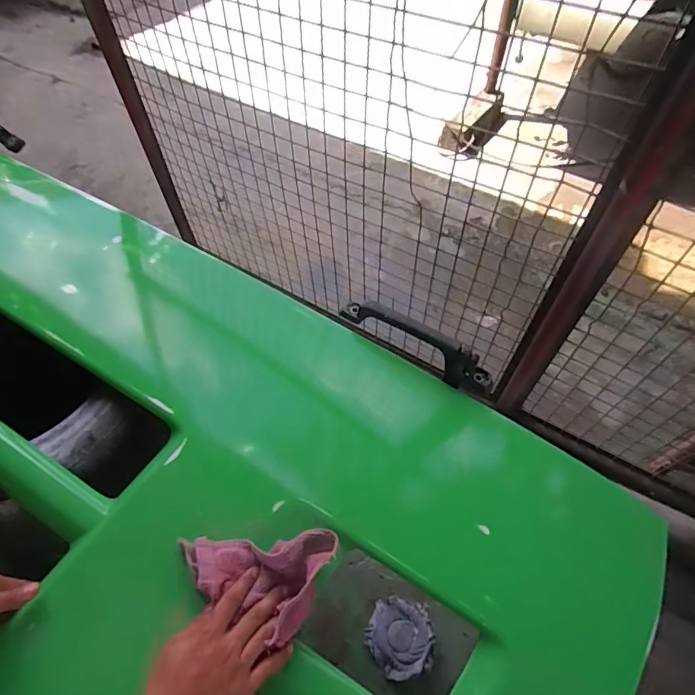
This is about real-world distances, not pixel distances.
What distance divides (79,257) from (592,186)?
1361 mm

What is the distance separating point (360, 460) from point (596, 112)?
107.5cm

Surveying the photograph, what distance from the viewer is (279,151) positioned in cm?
110.2

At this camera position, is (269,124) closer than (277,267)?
Yes

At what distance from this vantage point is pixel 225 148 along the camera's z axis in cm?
119.8

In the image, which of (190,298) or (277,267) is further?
(277,267)

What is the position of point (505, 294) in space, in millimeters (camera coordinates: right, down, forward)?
(363, -121, 1062)

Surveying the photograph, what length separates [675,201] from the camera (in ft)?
2.380

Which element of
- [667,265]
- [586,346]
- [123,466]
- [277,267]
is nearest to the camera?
[123,466]

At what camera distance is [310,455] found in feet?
4.894

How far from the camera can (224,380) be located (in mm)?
1512

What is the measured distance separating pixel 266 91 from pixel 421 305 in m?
0.628

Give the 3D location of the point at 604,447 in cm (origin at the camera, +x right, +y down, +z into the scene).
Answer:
(70.8, 27.5, 128.3)

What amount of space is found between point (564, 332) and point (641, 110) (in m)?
0.502

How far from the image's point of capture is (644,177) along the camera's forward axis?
28.43 inches

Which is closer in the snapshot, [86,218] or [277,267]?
[86,218]

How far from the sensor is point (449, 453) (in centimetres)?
131.0

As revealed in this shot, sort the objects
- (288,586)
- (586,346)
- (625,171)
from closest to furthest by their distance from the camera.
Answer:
(288,586), (625,171), (586,346)

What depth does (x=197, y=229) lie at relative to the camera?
65.30 inches

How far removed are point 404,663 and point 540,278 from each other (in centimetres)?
92.4

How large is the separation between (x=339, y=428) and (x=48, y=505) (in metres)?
0.938

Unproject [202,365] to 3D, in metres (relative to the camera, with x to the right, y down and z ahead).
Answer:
(-0.480, 0.061, 1.509)

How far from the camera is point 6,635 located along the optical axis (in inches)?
20.25
